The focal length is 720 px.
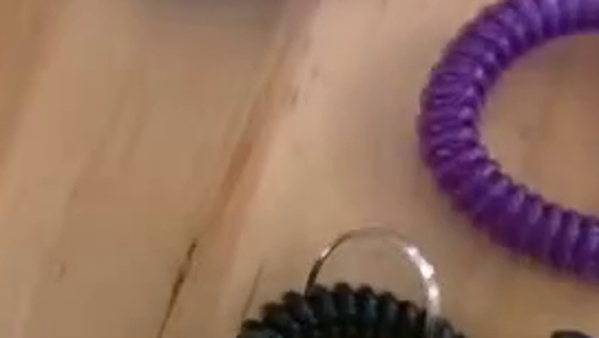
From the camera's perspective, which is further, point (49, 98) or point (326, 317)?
point (49, 98)

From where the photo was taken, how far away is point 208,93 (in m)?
0.132

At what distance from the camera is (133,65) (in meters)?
0.135

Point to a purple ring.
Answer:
(593, 133)

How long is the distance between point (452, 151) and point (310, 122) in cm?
2.6

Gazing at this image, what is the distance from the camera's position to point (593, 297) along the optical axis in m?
0.116

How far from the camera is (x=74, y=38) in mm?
138

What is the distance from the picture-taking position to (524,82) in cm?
12.6

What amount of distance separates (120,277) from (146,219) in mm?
11

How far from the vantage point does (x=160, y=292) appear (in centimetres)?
12.4

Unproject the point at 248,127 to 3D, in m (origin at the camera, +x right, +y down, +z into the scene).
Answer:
(-0.009, -0.007, 0.130)

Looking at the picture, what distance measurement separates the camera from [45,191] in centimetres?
13.1

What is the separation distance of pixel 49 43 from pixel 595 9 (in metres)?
0.096

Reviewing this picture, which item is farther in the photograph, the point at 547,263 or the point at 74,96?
the point at 74,96

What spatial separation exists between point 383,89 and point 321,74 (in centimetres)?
1.1

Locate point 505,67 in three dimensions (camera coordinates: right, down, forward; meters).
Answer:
(0.035, -0.017, 0.123)

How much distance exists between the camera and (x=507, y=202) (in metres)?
0.114
